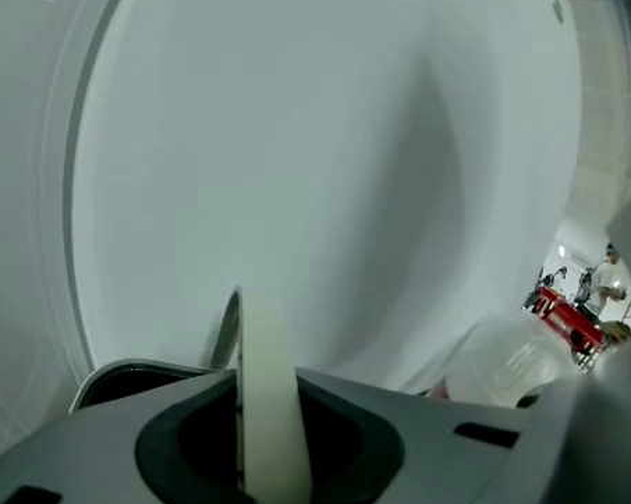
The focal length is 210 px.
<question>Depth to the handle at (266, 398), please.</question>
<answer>2.9 in.</answer>
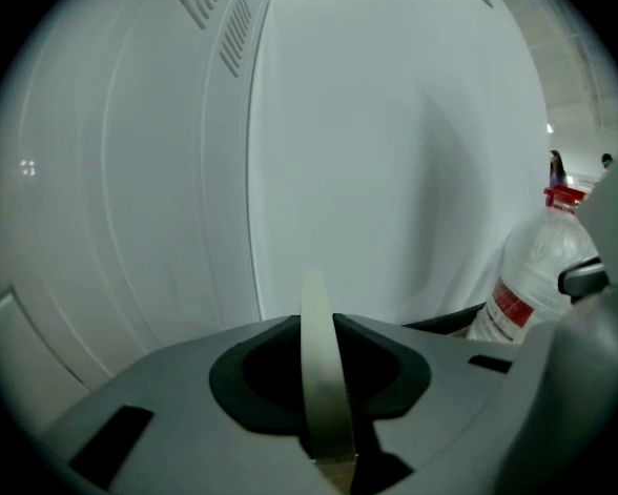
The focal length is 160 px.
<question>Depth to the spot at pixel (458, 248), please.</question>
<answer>10.4 in.</answer>
